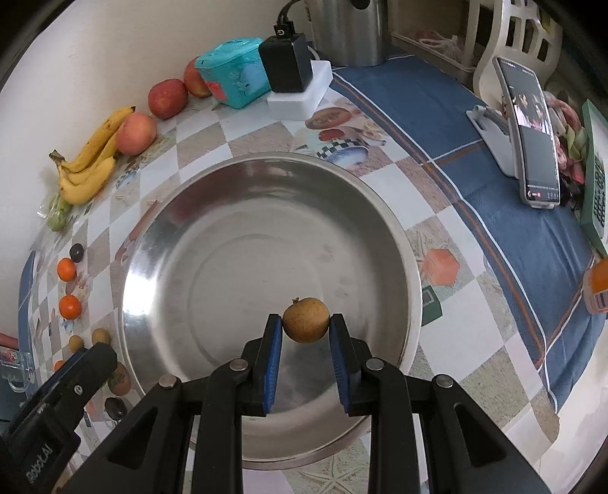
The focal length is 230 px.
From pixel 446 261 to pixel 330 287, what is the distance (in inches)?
3.67

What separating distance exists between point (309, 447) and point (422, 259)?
0.497 feet

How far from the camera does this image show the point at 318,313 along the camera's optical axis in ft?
0.382

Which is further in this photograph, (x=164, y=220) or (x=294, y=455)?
(x=164, y=220)

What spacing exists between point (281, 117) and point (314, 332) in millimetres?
236

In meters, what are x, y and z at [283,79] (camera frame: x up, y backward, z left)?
(0.190, -0.189, 0.020)

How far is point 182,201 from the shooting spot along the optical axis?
0.609ft

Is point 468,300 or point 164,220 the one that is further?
point 164,220

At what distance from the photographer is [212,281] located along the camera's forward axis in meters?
0.184

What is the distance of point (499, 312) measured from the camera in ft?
0.437

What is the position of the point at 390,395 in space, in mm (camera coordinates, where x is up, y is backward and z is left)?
(-42, -61, -27)

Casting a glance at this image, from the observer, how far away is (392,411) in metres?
0.054

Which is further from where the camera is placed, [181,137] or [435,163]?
[181,137]

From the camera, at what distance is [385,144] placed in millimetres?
198

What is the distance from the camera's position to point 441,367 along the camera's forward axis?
5.21 inches

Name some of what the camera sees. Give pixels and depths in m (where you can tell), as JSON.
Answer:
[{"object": "large steel bowl", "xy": [160, 228], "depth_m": 0.183}, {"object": "black charger", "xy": [287, 63], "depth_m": 0.167}, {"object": "stand", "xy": [505, 147]}, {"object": "small round brown fruit", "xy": [306, 320], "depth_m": 0.114}]

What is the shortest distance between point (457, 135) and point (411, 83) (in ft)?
0.392

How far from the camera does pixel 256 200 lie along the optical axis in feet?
0.641
